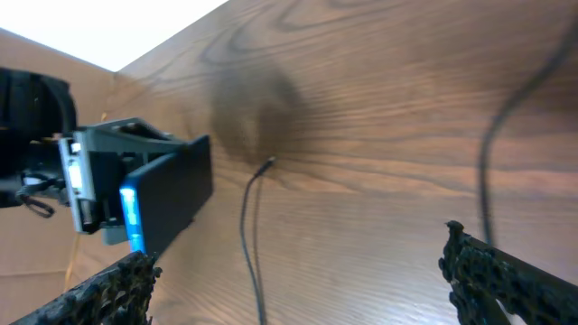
In three-dimensional space, how far apart are point [547, 194] and point [516, 223] in centimetres?
=> 2.8 cm
Which of point [516, 223] and point [56, 273] is at the greater distance from the camera?
=> Point [56, 273]
Camera-to-point [385, 168] range in centimetres?
=> 28.3 cm
